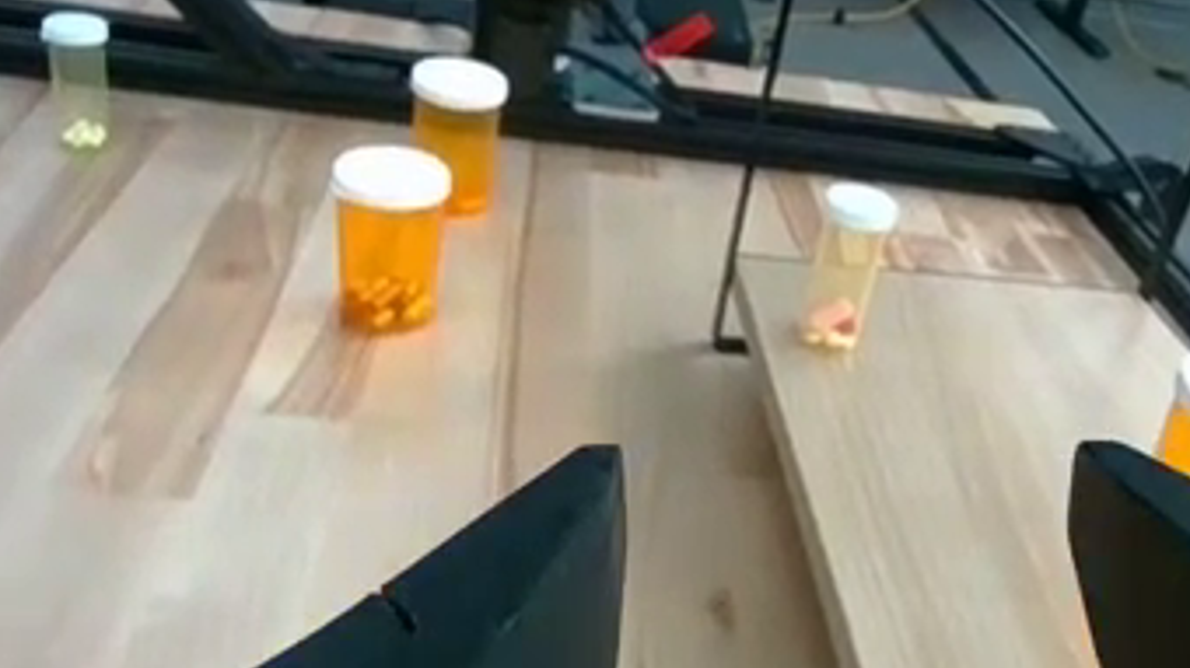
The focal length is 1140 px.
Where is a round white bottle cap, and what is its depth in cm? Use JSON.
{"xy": [390, 176], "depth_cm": 45.0}
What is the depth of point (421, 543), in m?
0.369
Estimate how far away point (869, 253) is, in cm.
41.4
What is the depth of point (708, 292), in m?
0.553
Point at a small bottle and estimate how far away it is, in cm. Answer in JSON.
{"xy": [78, 33], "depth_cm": 53.2}
